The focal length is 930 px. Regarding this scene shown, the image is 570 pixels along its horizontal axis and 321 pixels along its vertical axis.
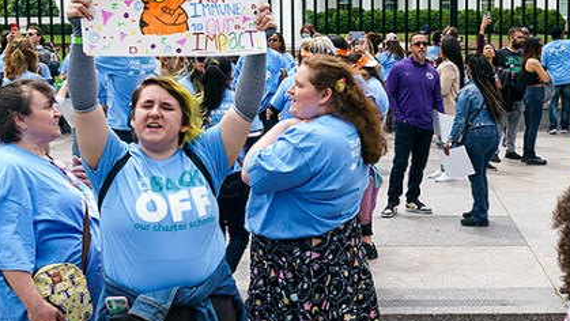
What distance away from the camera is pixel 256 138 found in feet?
26.7

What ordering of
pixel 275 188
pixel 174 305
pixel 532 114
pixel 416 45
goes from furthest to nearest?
pixel 532 114, pixel 416 45, pixel 275 188, pixel 174 305

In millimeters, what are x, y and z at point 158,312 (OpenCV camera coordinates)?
(-433, 524, 3323)

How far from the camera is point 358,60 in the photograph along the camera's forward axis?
8313 mm

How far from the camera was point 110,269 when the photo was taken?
3488 millimetres

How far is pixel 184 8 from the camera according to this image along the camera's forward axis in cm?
416

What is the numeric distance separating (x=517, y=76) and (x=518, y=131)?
321 centimetres

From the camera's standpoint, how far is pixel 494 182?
1088cm

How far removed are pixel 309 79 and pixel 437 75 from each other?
5.32m

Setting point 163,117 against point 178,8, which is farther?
point 178,8

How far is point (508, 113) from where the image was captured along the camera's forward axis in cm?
1257

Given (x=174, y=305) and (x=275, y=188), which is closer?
(x=174, y=305)

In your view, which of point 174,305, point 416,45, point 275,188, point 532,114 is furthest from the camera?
point 532,114

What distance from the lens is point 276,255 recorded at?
425 centimetres

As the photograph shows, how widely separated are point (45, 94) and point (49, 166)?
307mm

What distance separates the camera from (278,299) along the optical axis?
424cm

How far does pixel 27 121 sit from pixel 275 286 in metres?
1.28

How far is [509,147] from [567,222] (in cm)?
1112

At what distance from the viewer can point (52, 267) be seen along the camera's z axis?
372 cm

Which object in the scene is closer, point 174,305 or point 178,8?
point 174,305

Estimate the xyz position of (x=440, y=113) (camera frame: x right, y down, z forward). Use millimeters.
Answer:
(1551, -468, 9201)

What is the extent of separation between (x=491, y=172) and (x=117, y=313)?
901 cm

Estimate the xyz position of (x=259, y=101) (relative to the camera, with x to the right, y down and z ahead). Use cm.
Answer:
(-10, -24, 387)
